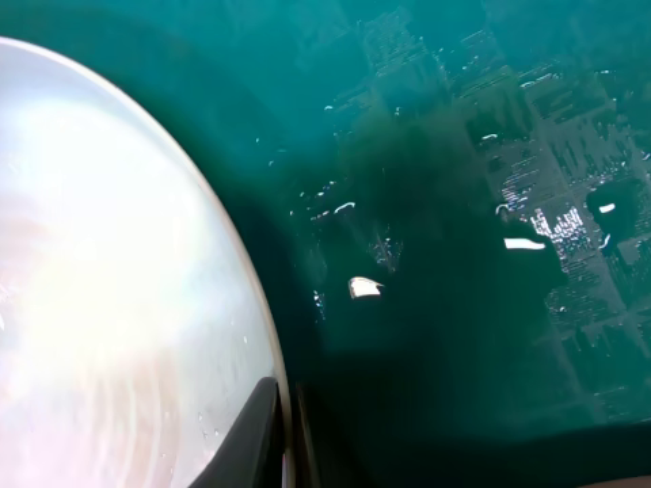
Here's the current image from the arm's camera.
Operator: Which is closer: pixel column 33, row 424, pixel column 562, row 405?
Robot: Closer: pixel column 562, row 405
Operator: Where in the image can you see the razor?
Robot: I don't see any razor in this image.
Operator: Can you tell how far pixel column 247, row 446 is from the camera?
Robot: 64 mm, roughly.
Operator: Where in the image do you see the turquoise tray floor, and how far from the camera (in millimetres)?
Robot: column 507, row 338, 91 mm
